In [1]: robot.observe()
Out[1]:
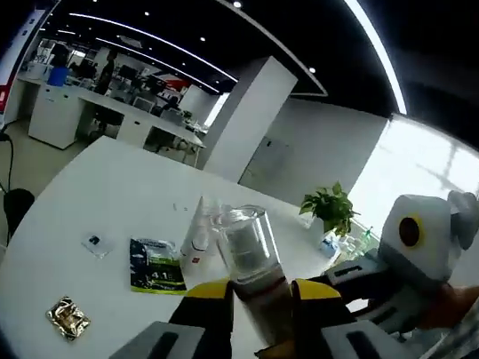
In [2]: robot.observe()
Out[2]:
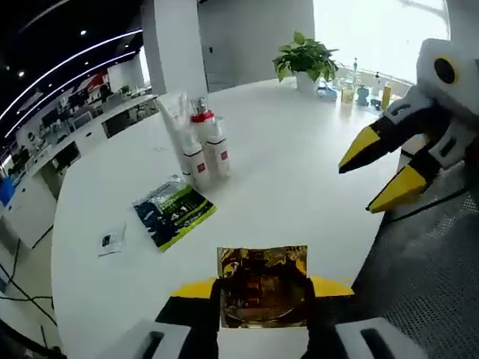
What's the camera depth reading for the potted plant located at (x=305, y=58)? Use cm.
It's 83 cm away.
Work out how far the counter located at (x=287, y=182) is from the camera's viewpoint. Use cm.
34 cm from the camera.
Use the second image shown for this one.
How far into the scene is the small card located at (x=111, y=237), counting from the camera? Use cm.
29 cm, roughly.
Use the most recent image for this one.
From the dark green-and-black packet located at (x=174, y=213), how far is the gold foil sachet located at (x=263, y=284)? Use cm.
The distance is about 24 cm.
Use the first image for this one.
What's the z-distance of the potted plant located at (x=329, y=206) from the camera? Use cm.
Estimated at 104 cm.
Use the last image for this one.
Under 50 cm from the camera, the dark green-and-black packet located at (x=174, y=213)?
Yes.
